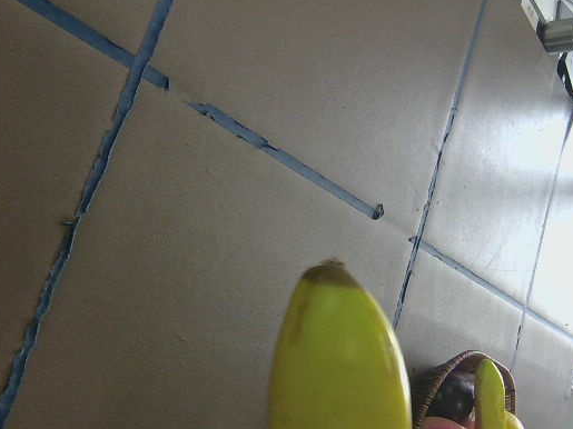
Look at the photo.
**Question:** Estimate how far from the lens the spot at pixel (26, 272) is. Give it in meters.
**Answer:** 0.301 meters.

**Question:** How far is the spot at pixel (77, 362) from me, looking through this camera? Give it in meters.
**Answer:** 0.330 meters.

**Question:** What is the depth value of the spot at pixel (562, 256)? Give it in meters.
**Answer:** 1.008 meters.

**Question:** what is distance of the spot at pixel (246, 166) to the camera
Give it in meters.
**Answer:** 0.412 meters.

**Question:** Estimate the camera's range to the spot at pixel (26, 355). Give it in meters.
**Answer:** 0.306 meters.

